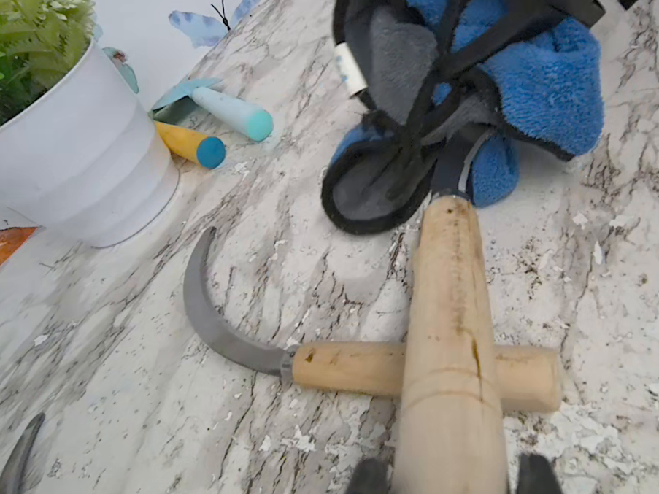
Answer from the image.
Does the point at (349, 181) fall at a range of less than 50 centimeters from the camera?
yes
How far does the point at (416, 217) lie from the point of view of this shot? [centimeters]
I'd say 29.1 centimeters.
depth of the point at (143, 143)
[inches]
It's 16.2 inches away.
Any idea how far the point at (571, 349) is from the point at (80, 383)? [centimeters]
Roughly 30.2 centimeters.
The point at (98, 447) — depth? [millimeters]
About 315 millimeters from the camera.
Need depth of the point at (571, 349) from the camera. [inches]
Around 7.9 inches.
